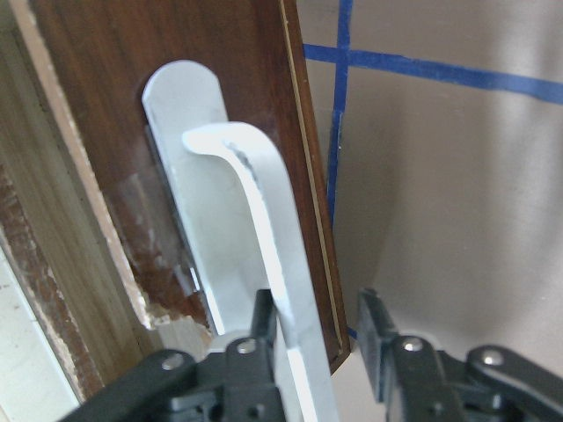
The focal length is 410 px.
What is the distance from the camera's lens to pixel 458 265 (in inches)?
10.59

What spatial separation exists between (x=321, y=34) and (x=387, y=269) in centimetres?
17.3

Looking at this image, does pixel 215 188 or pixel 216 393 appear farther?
pixel 215 188

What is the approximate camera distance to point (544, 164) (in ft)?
0.69

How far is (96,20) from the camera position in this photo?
0.398ft

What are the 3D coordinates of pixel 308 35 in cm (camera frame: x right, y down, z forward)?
(1.3, -11.5, 27.2)

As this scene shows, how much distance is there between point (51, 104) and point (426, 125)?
19.7 centimetres

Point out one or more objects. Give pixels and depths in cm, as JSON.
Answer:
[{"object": "handle", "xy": [254, 212], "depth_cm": 13.2}]

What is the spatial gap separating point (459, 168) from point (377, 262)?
0.10 meters

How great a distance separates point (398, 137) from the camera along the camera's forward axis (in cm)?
26.1

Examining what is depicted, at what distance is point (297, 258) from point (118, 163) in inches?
2.60

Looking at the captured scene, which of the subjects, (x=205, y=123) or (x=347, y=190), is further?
(x=347, y=190)

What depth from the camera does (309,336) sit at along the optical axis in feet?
0.48

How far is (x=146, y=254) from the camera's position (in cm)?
14.0

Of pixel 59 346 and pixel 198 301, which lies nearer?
pixel 198 301

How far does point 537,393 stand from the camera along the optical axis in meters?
0.09

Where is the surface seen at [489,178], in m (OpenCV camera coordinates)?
(0.114, -0.017, 0.233)

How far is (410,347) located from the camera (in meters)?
0.11
